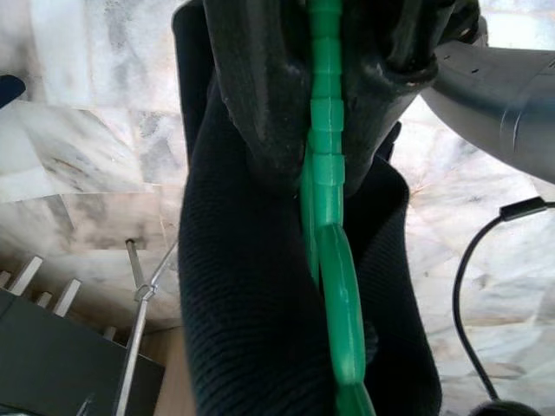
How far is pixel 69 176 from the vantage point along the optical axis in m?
1.059

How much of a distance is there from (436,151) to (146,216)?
931 mm

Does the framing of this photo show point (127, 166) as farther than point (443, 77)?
Yes

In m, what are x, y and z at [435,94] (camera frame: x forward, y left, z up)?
(0.316, -0.150, 0.108)

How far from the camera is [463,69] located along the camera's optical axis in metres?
0.290

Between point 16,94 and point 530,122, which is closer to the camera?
point 530,122

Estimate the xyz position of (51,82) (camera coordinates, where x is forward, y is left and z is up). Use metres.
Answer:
(0.856, 0.558, 0.322)

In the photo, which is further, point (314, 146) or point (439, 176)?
point (439, 176)

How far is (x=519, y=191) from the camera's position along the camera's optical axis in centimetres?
101.0

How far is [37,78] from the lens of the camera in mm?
851

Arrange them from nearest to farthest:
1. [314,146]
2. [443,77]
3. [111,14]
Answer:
[314,146] < [443,77] < [111,14]

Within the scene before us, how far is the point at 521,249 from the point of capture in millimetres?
1203

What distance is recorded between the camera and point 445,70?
0.307m

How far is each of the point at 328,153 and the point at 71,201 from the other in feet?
4.197

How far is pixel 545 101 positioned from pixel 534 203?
88mm

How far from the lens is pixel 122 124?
0.922m

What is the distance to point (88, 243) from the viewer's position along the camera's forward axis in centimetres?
130.4

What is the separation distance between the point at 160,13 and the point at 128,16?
0.238 ft

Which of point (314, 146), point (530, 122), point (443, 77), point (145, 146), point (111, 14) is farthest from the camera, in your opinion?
point (145, 146)

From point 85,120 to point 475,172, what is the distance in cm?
109.1

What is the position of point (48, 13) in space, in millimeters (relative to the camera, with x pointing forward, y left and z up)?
(754, 498, 435)

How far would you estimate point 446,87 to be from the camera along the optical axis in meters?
0.302
